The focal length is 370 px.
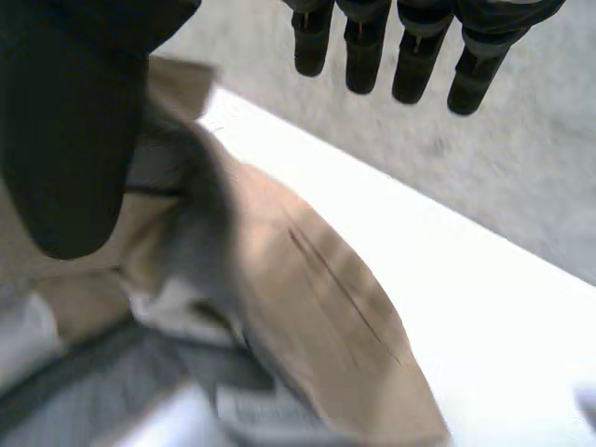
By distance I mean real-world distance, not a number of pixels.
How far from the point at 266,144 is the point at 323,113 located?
6.03 inches

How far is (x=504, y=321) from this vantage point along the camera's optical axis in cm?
31.6

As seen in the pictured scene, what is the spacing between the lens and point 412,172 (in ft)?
1.815

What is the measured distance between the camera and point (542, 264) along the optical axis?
47.1 centimetres

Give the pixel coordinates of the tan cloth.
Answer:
(316,279)

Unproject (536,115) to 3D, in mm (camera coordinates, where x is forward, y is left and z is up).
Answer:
(455, -303, 131)

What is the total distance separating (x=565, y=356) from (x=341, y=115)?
426mm

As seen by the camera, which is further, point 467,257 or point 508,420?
point 467,257

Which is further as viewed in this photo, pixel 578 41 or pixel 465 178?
pixel 465 178

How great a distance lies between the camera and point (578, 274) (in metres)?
0.480

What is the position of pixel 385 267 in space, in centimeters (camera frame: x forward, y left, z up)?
(32.4, -8.0, -4.2)

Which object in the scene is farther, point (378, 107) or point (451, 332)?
point (378, 107)

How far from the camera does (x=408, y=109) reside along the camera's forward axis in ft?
1.743

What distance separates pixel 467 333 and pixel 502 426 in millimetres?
74

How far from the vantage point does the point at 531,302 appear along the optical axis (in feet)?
1.209

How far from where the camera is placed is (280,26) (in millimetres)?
593

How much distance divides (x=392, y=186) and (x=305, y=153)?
0.441ft

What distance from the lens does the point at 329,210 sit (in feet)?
1.251
